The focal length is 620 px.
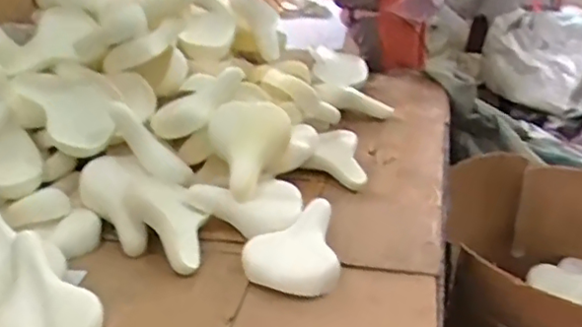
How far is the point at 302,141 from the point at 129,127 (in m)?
0.426

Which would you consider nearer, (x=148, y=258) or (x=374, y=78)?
(x=148, y=258)

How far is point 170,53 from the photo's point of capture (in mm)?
1654

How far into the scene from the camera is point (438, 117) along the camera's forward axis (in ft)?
6.658

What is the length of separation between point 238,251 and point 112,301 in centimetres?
27.4

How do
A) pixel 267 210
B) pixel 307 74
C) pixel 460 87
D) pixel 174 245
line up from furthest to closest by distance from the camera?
pixel 460 87 > pixel 307 74 > pixel 267 210 > pixel 174 245

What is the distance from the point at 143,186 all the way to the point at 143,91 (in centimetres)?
35.7

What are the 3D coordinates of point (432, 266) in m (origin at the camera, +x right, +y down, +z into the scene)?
(0.292, 0.213, 1.277)

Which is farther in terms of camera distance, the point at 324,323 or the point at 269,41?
the point at 269,41

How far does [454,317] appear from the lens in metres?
1.415

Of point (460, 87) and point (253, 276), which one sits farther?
point (460, 87)

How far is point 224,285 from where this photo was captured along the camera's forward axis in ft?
4.025

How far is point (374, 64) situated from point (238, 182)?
1368 millimetres

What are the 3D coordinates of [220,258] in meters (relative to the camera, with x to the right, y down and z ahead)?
(-0.149, 0.202, 1.312)

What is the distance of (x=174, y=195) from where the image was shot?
1.424 m

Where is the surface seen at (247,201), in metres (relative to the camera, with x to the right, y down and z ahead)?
(-0.099, 0.086, 1.398)

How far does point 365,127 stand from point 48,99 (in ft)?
3.044

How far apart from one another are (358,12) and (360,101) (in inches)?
27.96

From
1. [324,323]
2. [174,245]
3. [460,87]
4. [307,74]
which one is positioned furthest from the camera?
[460,87]

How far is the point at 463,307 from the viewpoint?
4.566 ft

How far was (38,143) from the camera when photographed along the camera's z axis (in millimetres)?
1513

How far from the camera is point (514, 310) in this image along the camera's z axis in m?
1.335

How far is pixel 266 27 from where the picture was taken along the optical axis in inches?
78.88
